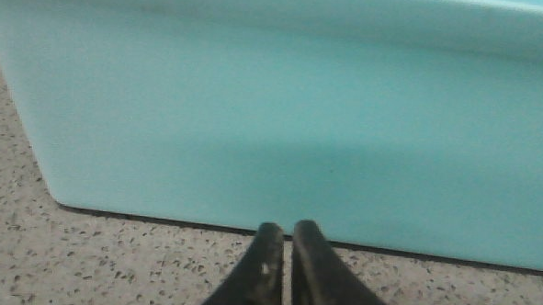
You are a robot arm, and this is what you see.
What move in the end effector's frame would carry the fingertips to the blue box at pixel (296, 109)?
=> 0.1in to the right, 1.3in up, 1.5in forward
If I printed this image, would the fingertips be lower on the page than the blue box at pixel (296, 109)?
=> yes
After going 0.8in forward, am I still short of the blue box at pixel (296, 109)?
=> yes
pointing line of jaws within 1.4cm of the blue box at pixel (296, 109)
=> no
